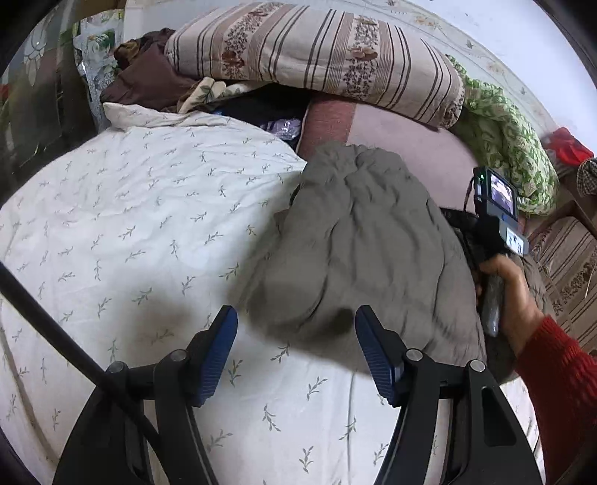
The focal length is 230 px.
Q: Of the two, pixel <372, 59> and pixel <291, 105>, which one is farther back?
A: pixel <291, 105>
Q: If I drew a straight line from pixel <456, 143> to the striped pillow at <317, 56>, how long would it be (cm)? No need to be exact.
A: 43
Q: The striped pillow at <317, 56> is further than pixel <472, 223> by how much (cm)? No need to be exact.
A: 13
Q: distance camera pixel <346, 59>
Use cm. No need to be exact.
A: 36
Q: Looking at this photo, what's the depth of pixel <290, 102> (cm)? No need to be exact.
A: 51
